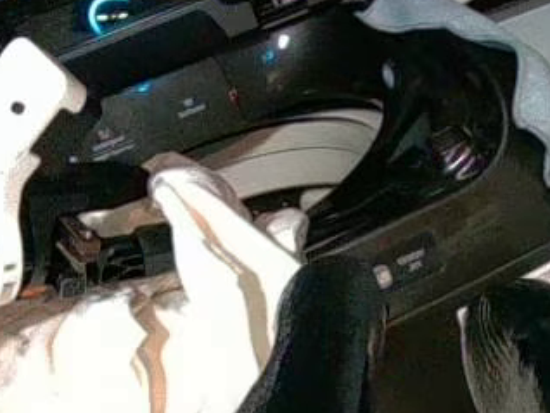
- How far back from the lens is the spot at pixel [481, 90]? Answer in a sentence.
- It's about 15.2 inches away.
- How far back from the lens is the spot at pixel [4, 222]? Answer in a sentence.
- It's about 12.3 inches away.
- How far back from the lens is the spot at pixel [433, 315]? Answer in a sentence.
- It's about 14.3 inches away.
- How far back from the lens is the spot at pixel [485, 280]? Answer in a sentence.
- It's about 14.3 inches away.
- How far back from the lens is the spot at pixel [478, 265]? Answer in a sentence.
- It's about 14.2 inches away.
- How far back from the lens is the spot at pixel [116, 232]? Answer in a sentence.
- It's about 14.5 inches away.
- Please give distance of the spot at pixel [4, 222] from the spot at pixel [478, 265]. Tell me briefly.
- Roughly 8.9 inches in a straight line.
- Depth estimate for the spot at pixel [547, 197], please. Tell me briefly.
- Roughly 14.1 inches.
